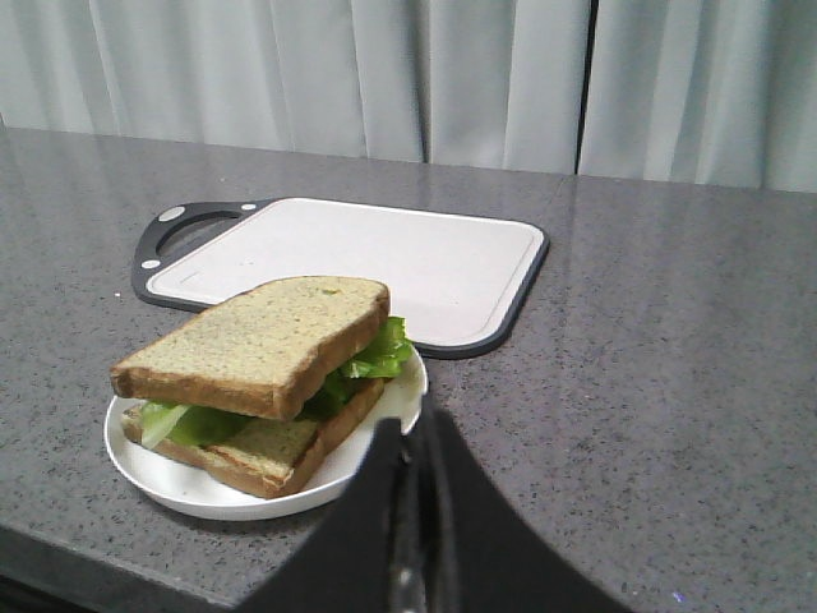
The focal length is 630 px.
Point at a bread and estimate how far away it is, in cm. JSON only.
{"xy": [257, 354], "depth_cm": 32.0}
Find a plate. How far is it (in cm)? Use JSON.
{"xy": [180, 485], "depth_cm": 32.9}
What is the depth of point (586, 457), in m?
0.343
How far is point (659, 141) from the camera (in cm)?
73.1
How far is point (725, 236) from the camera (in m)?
0.597
